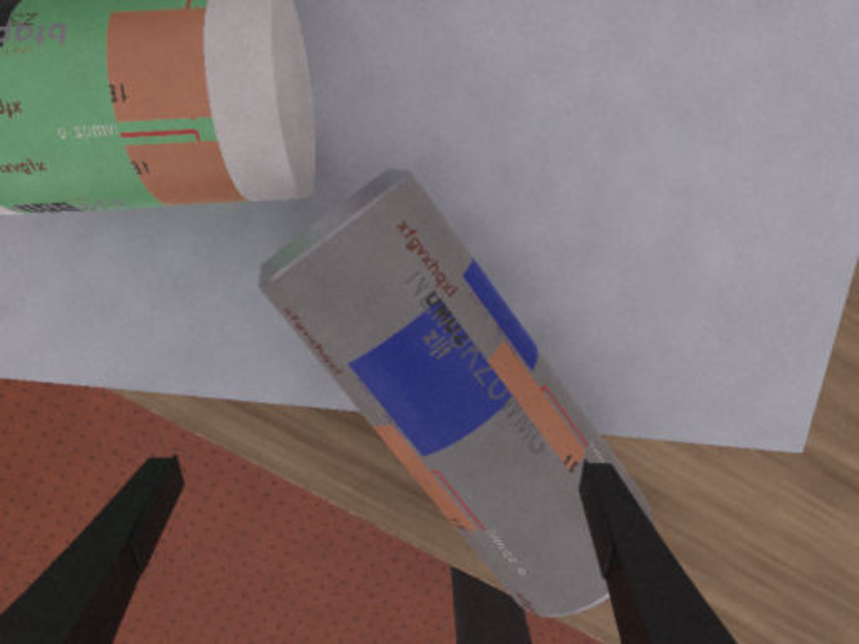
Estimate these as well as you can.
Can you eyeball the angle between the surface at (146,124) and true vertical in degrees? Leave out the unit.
74
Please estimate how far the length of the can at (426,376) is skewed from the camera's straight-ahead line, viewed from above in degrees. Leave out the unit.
32
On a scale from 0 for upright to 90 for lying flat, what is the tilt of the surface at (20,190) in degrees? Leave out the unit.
40
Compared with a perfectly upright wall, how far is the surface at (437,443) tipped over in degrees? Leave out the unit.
70
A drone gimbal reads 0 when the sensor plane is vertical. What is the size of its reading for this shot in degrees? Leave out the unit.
75
